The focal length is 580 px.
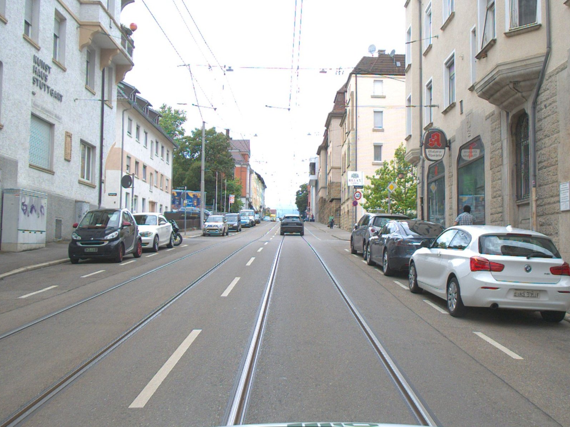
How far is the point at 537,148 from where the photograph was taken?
46.5 ft

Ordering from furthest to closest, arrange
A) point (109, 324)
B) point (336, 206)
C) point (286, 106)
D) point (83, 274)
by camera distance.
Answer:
point (336, 206), point (286, 106), point (83, 274), point (109, 324)

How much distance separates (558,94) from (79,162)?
1865 cm

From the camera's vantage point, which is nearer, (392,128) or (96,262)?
(96,262)

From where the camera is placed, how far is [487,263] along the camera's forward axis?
863cm

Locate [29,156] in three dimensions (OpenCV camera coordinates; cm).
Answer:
(-861, -184, 1965)

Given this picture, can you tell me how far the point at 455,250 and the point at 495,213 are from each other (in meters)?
8.31

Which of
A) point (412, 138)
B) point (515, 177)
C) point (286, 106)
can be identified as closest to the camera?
point (515, 177)

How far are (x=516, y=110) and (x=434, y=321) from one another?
9.36 meters

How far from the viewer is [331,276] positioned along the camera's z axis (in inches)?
552

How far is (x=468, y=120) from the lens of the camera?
64.6 ft

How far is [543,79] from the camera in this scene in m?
13.8

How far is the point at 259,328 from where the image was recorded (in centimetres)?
759

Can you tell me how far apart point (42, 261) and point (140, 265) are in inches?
110

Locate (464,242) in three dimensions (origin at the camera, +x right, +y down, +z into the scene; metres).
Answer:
(3.18, 0.49, 10.07)

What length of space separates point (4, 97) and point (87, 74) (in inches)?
308

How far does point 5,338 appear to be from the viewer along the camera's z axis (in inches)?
278

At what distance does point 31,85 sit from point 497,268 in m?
17.0

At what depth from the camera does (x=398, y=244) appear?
14.3 metres

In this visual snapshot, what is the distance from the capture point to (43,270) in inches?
597

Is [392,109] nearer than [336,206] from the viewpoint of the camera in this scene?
Yes

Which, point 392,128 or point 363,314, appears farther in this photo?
point 392,128

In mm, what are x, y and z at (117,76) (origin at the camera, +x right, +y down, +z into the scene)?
(-8484, -6602, 29347)
